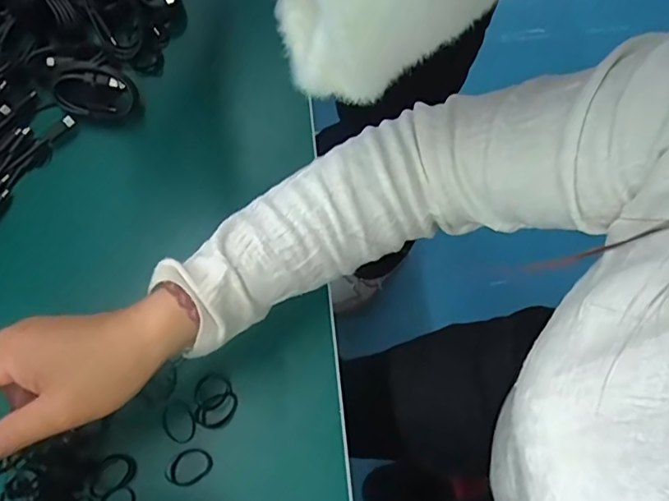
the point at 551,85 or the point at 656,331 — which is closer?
the point at 656,331

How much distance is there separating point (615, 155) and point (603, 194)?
2.1 centimetres

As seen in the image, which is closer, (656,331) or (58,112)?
(656,331)

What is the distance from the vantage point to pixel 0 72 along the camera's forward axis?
1.455 ft

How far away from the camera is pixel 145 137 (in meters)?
0.462

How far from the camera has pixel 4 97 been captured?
1.470 ft

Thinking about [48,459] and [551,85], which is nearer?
[551,85]

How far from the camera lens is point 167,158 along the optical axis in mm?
466

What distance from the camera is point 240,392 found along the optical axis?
1.284ft

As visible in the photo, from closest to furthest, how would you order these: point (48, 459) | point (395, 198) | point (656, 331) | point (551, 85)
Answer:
point (656, 331) → point (551, 85) → point (395, 198) → point (48, 459)

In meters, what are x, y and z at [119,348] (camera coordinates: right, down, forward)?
(-0.118, 0.054, 0.294)

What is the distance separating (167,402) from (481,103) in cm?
29.4

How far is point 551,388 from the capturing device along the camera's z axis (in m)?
0.254

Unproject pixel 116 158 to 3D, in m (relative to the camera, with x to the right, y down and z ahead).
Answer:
(-0.189, -0.080, 0.462)

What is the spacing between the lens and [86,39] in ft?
1.552

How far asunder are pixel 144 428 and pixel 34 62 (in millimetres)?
324

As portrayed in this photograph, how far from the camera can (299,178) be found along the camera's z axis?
33.2 cm

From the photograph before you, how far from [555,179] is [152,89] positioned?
351 mm

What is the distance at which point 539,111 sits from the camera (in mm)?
274

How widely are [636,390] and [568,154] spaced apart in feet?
0.359

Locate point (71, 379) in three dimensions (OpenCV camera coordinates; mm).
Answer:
(-139, 68, 283)

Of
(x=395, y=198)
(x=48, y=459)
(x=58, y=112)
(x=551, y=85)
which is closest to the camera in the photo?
(x=551, y=85)

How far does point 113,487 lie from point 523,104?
0.363 metres
